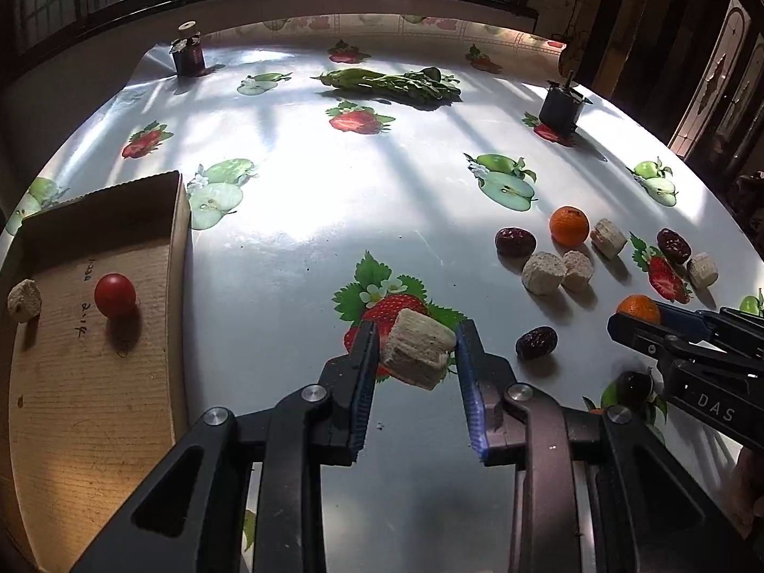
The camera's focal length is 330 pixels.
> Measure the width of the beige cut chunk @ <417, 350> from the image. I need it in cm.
2 centimeters
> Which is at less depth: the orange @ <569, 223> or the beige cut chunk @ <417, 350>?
the beige cut chunk
